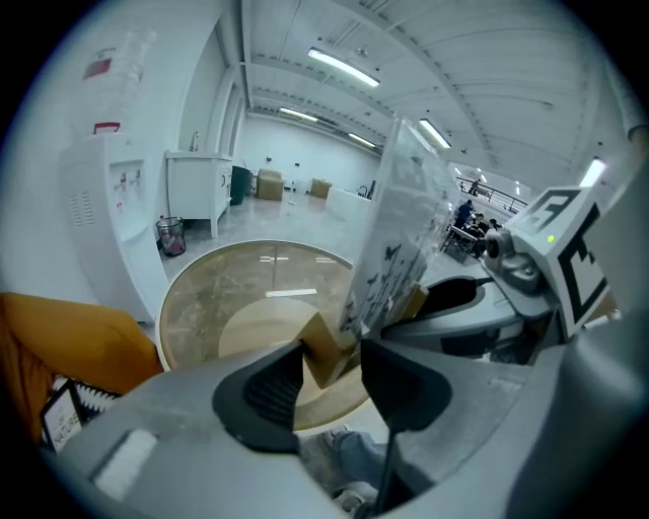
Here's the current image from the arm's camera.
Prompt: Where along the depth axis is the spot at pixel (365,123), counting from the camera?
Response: It's roughly 357 cm from the lens.

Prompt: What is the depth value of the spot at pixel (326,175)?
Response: Looks like 530 cm.

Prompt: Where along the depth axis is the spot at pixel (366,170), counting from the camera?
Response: Maybe 555 cm.

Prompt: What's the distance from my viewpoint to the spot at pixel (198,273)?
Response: Approximately 38 cm.

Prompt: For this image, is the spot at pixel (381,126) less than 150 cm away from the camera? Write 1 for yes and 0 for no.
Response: 0

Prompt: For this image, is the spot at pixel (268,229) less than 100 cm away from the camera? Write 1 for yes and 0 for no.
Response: 0

